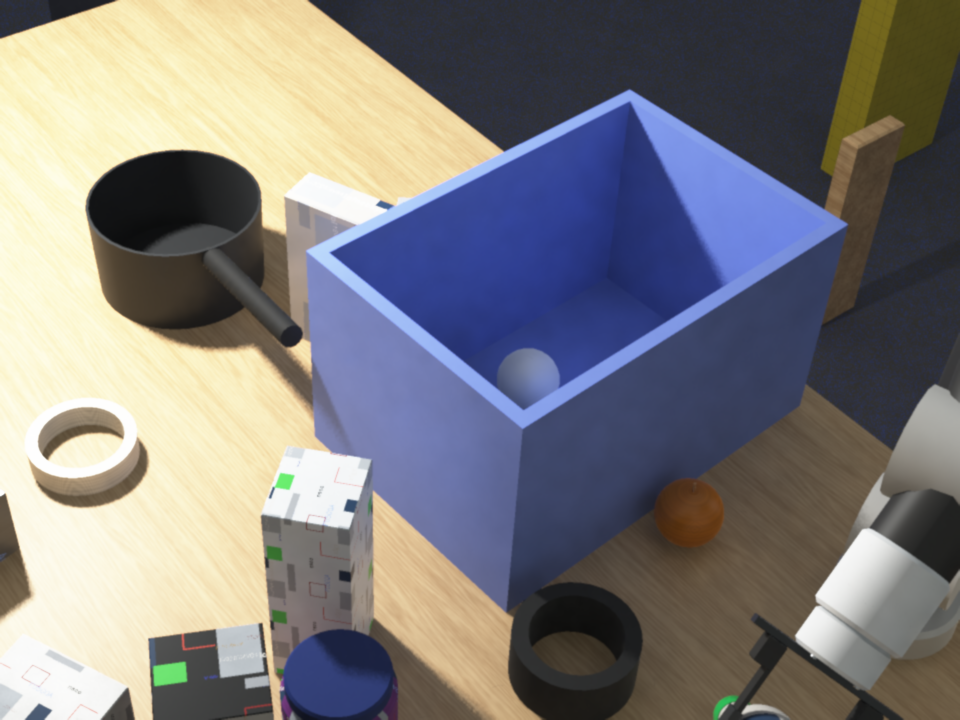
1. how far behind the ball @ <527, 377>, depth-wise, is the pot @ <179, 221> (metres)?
Around 0.25 m deeper.
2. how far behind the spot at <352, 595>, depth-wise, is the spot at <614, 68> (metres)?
Around 2.29 m deeper.
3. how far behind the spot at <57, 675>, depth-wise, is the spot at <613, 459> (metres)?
Around 0.24 m deeper.
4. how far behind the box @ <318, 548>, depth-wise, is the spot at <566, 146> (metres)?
Around 0.30 m deeper.
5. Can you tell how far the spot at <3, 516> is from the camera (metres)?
Its depth is about 1.25 m.
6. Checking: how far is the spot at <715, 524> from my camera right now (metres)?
Its depth is about 1.29 m.
